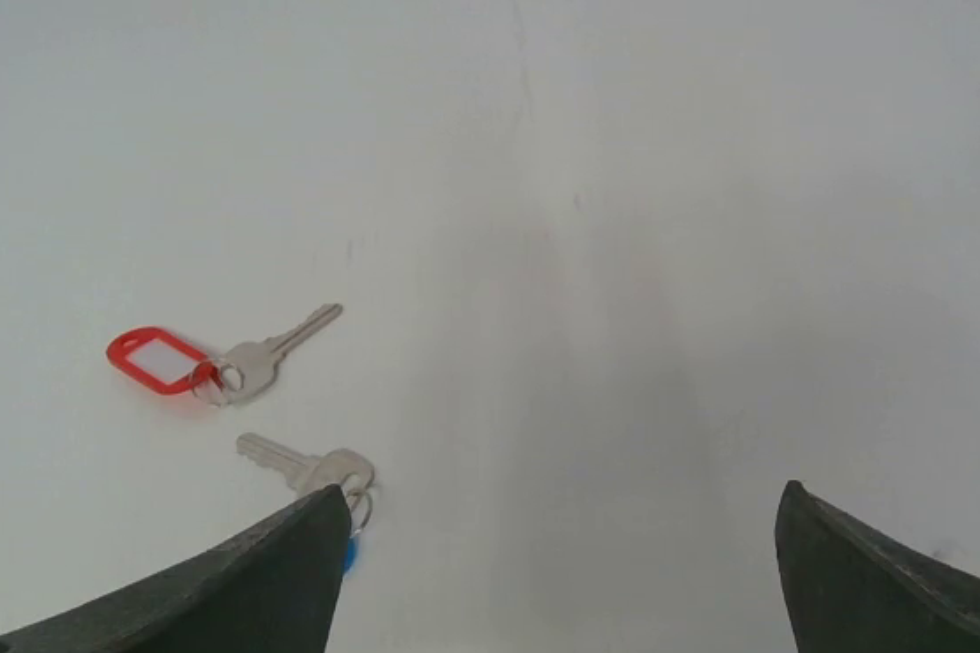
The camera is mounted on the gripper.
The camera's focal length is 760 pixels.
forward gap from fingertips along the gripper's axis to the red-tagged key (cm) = 12
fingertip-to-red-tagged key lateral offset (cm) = left: 15
